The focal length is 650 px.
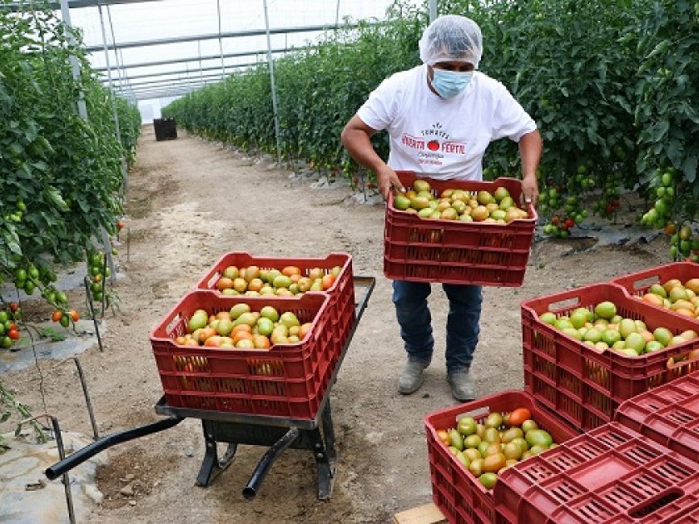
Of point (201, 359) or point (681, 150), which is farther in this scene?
point (681, 150)

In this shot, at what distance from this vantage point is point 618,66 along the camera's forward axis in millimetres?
5573

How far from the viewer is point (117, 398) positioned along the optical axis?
3.99 meters

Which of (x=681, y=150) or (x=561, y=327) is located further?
(x=681, y=150)

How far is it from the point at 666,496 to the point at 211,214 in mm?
8672

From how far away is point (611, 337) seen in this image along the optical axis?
242 centimetres

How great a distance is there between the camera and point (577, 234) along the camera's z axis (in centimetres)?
626

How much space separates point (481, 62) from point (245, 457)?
15.3 feet

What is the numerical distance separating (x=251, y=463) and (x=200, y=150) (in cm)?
2156

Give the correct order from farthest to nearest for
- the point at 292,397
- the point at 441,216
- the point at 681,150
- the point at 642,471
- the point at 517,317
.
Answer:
the point at 517,317 > the point at 681,150 > the point at 441,216 > the point at 292,397 > the point at 642,471

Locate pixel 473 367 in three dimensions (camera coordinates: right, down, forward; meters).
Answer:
(0.77, 0.65, 4.02)

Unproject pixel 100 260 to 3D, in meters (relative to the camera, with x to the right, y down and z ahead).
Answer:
(-2.05, -0.01, 5.34)

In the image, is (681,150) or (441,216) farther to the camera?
(681,150)

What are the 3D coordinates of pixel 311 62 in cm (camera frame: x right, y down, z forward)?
(-64, -335, 1089)

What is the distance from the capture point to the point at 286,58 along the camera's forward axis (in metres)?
13.9

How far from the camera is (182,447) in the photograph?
337 centimetres

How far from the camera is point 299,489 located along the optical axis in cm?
296

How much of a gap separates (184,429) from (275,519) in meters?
0.98

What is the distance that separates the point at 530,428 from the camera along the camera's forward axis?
8.06 feet

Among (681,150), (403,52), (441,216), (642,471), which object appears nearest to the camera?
(642,471)

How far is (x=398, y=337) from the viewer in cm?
460

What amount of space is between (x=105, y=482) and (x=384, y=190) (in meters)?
1.92

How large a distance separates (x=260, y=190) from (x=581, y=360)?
31.8ft
